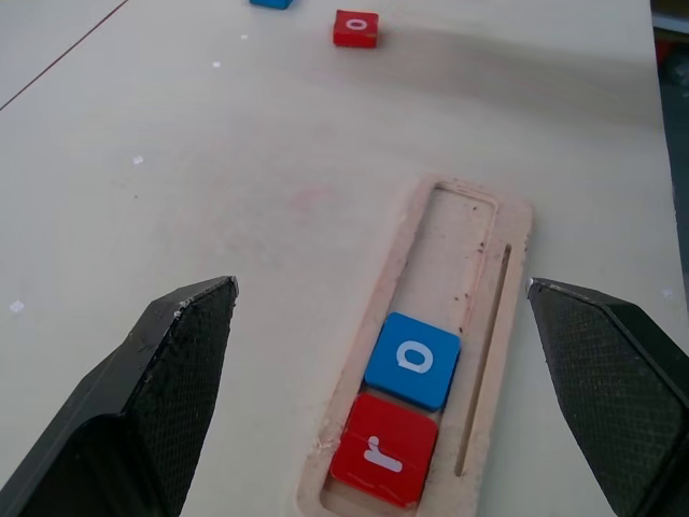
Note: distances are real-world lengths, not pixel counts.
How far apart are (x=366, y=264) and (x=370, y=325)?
33 mm

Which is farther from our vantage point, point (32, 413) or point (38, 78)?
point (38, 78)

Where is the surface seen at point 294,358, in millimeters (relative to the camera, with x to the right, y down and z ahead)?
(-21, 41, 178)

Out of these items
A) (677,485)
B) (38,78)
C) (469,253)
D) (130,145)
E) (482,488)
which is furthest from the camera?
(38,78)

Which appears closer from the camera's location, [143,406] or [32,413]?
[143,406]

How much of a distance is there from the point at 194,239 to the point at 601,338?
18.2 cm

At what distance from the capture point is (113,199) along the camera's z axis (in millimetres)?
220

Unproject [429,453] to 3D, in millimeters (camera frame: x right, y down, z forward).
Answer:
(30, 69, 150)

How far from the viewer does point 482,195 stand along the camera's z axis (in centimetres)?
22.6

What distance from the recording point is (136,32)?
0.299 m

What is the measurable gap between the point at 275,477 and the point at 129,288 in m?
0.107

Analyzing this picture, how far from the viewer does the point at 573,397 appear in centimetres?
8.3

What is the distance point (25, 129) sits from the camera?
0.805ft

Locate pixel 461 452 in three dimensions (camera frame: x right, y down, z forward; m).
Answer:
(0.043, 0.071, 0.155)

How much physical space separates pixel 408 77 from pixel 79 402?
0.272m

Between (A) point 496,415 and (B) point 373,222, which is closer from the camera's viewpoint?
(A) point 496,415

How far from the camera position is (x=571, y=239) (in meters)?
0.212

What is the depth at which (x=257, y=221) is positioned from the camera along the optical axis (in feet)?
0.708

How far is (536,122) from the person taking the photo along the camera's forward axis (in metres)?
0.259

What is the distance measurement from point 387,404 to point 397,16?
284 millimetres

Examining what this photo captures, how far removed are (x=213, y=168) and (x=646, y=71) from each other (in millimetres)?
300

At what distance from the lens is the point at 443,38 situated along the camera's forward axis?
0.301 m

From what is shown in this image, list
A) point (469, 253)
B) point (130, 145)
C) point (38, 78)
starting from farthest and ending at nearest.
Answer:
1. point (38, 78)
2. point (130, 145)
3. point (469, 253)
